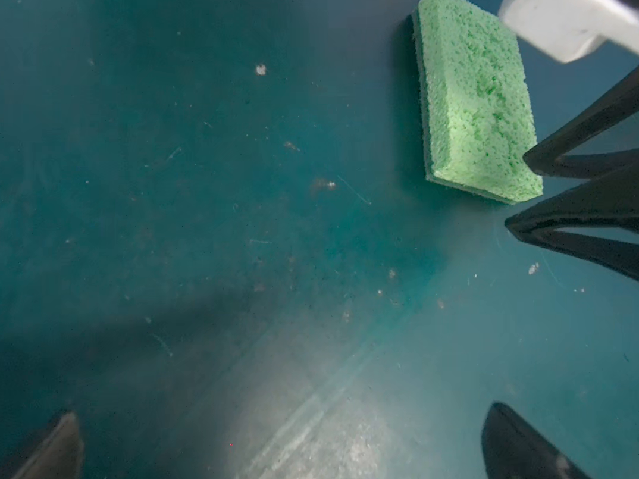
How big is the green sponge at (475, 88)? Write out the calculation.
Actual size ≈ 11.4 cm
Endpoints: (468, 0), (485, 197)
Apparent size = sqrt((485 - 468)^2 + (197 - 0)^2) = 198 px
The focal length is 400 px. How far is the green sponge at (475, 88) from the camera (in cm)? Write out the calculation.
Depth = focal length * actual size / apparent size = 400 * 11.4 / 198 = 23.0 cm
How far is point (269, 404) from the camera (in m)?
0.149
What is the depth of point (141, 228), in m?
0.150
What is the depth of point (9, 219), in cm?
13.4
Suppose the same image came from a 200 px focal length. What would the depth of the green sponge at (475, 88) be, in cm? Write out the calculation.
Depth = focal length * actual size / apparent size = 200 * 11.4 / 198 = 11.5 cm
